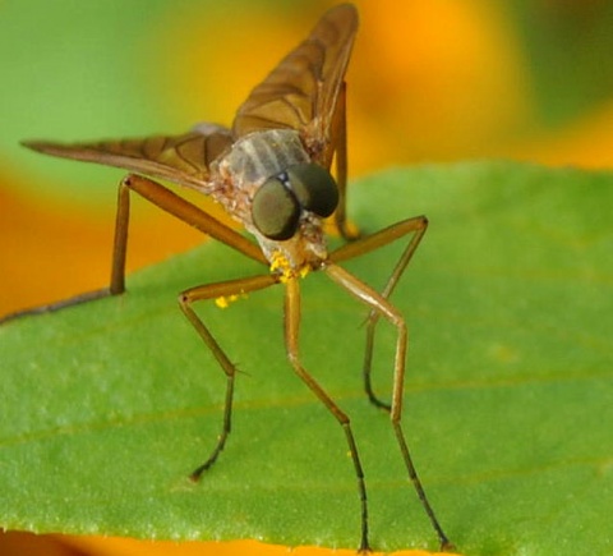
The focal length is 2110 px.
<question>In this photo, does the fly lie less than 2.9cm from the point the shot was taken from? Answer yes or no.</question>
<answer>No.</answer>
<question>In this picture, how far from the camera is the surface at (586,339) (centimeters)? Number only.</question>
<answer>5.5</answer>
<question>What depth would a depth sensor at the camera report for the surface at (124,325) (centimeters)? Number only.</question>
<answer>5.4</answer>
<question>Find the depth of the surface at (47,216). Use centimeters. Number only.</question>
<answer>6.4</answer>
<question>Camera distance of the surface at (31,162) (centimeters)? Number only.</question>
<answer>6.5</answer>
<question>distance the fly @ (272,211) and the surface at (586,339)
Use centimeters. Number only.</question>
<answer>0.9</answer>
